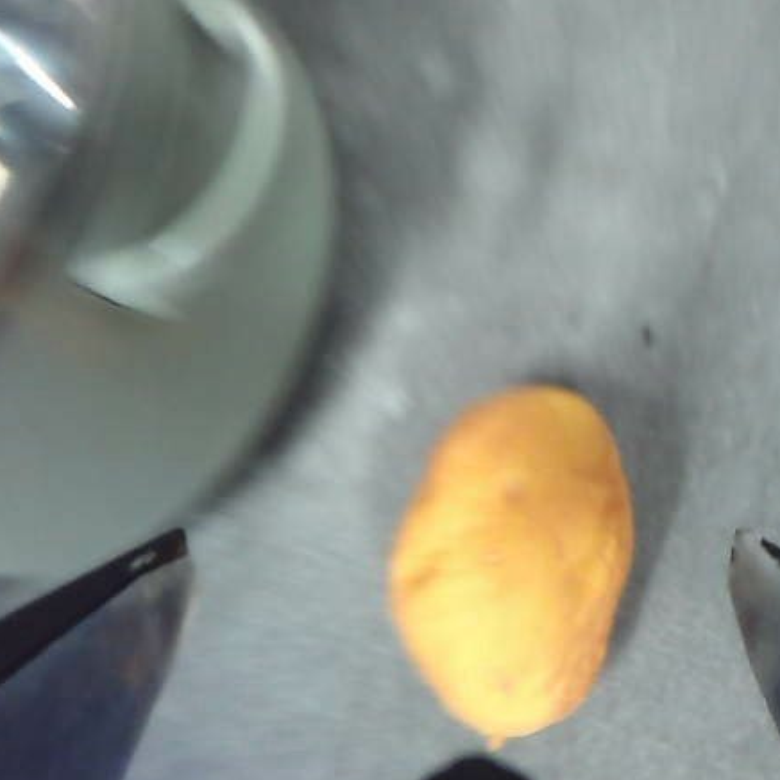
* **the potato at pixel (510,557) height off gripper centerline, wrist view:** 3.6 centimetres down
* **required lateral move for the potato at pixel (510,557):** Right
